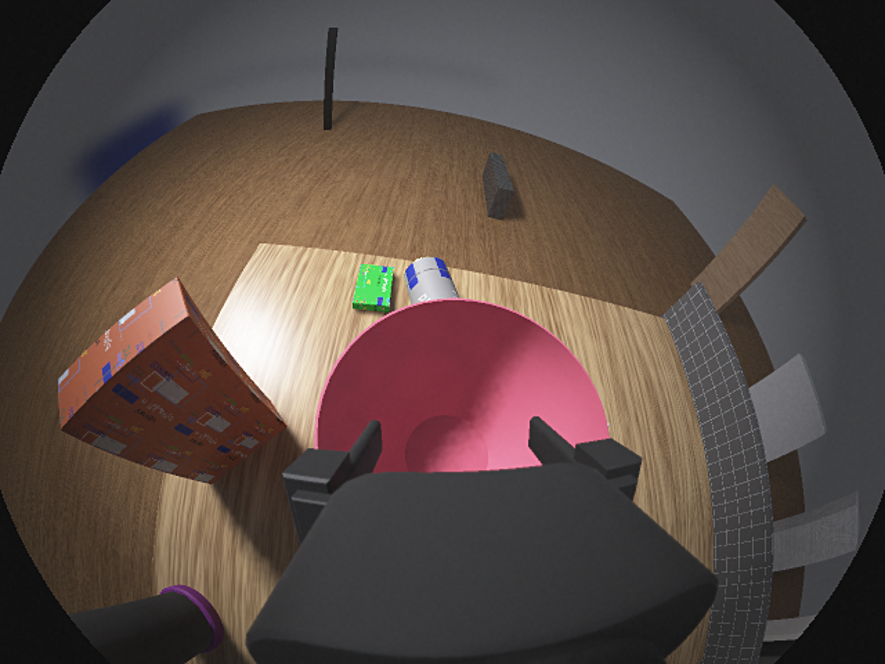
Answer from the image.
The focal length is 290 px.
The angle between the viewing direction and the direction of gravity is 35°.
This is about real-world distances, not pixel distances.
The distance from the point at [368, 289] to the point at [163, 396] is 31.4 cm.
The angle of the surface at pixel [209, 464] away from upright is 0°.
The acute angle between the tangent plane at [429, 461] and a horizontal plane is 0°.
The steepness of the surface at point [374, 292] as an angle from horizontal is 0°.
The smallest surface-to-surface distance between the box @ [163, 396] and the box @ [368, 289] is 17.4 cm.
